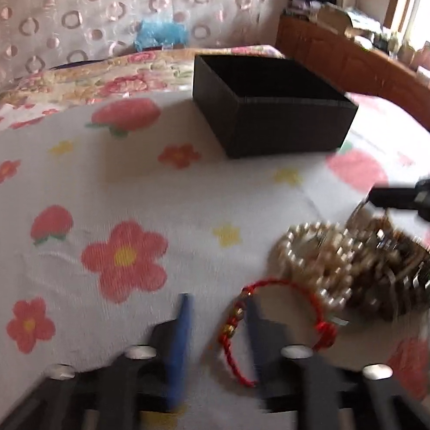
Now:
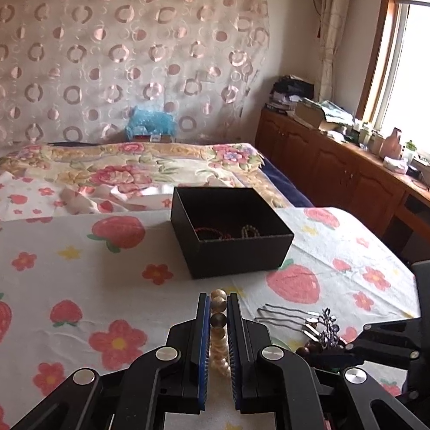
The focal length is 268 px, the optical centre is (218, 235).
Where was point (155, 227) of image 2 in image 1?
[173, 106]
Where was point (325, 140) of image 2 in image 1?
[352, 45]
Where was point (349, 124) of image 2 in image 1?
[377, 32]
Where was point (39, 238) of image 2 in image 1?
[26, 141]
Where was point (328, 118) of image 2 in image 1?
[354, 24]
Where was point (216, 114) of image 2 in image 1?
[231, 20]
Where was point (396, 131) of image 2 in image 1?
[428, 44]
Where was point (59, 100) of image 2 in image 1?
[58, 28]
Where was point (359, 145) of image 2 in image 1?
[389, 53]
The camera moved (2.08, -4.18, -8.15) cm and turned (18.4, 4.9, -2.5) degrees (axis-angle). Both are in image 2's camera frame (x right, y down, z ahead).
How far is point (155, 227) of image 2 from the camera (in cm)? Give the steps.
Same point in image 1: (173, 106)
Lens distortion: too large to triangulate
Depth ≈ 37.6 cm
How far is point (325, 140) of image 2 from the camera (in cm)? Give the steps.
Same point in image 1: (352, 45)
Lens distortion: too large to triangulate
Depth ≈ 160.5 cm
